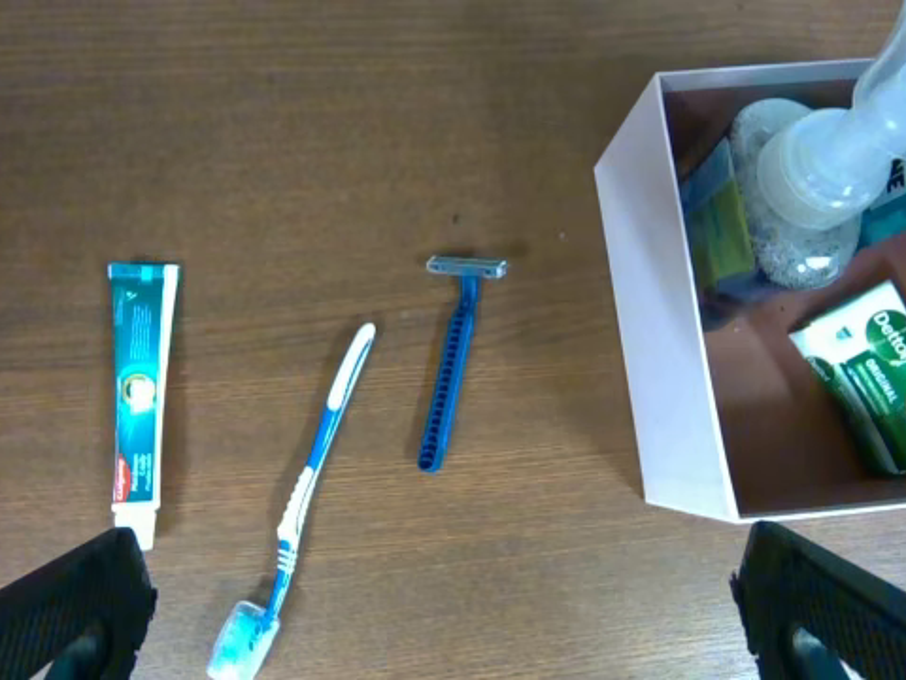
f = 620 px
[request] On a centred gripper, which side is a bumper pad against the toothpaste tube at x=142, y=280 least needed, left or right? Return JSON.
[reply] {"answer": "right"}
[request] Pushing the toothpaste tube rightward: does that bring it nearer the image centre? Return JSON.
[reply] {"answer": "yes"}
